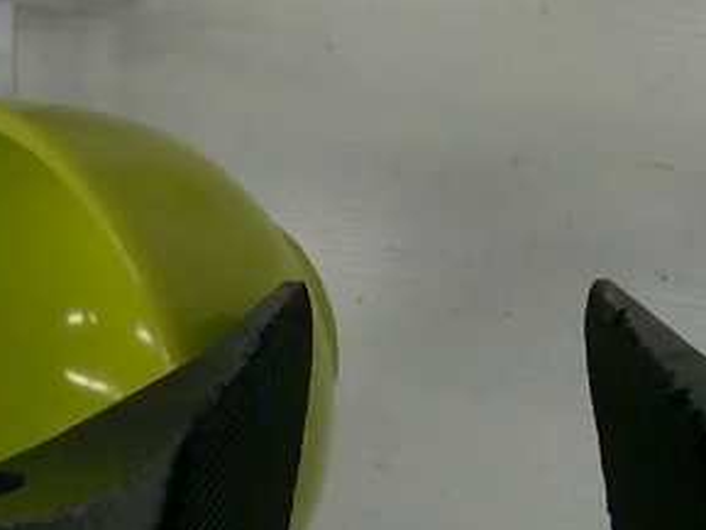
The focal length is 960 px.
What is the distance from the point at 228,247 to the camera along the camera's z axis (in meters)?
0.158

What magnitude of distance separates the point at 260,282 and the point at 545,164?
26.8 centimetres

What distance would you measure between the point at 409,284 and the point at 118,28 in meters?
0.196

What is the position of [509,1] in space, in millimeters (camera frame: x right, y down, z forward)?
(67, -113, 399)

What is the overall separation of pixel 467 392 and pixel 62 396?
0.252m

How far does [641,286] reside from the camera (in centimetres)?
39.9

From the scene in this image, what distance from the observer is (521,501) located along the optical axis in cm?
44.1

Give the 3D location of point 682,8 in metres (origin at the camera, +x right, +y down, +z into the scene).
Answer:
(0.133, -0.103, 0.369)

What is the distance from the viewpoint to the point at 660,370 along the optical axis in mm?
103

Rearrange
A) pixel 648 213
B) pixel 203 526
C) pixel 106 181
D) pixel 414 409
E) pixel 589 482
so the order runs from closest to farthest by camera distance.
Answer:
pixel 203 526 → pixel 106 181 → pixel 648 213 → pixel 589 482 → pixel 414 409

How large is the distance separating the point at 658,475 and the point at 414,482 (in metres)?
0.374

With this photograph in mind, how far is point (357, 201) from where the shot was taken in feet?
1.466

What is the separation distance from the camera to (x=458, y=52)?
41.3cm

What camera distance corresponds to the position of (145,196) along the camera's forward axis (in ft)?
0.498

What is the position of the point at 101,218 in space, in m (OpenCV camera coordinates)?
(-0.036, -0.007, 0.143)

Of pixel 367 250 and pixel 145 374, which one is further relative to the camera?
pixel 367 250

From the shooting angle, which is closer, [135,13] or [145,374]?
[145,374]

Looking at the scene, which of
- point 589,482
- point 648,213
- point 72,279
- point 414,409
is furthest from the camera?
point 414,409

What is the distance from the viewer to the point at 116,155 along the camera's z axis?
0.157 meters

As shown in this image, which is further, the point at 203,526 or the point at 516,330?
the point at 516,330

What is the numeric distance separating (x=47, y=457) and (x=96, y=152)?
75 mm

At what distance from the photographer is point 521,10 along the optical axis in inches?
15.64

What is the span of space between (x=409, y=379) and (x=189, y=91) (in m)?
0.175
